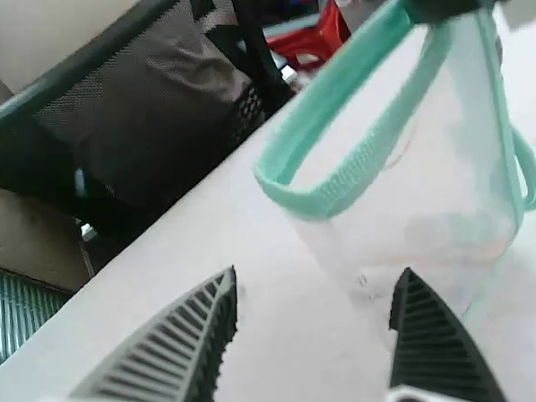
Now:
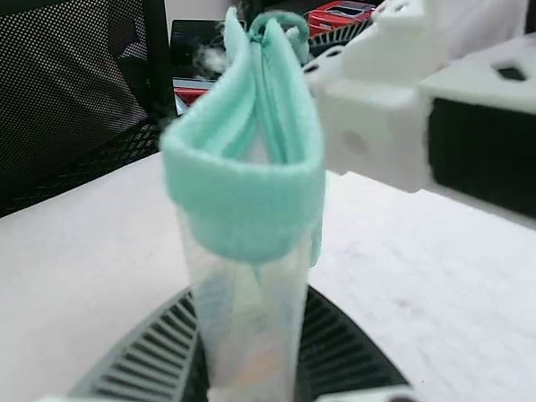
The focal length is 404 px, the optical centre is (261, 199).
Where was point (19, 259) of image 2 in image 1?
[201, 230]
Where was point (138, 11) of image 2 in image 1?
out of view
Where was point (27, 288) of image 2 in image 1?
[216, 250]
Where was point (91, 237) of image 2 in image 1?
[247, 199]
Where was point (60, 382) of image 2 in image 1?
[267, 312]
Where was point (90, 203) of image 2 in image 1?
[234, 172]
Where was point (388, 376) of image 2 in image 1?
on the gripper
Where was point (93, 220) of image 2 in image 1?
[243, 185]
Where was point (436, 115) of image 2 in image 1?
moved
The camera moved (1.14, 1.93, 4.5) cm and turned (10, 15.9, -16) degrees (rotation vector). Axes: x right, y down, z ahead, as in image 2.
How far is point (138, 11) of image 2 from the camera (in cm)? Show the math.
Match in image 1: out of view, so can't triangulate
Estimated depth ≈ 53.8 cm
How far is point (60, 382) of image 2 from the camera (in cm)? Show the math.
Match in image 1: (267, 312)
Lens distortion: small
Corrected for the turn = (267, 312) rotated by (-10, -15.9, 16) degrees = (103, 380)
Shift in x = 103 - 60 = 43 px
Pixels from centre = 103 - 261 = -158 px
Depth = (focal length * move right - pixels from centre * move ahead) / shift = (404 * 1.14 - (-158) * 4.5) / 43 = (460.56 - (-711)) / 43 = 1171.56 / 43 = 27.2 cm
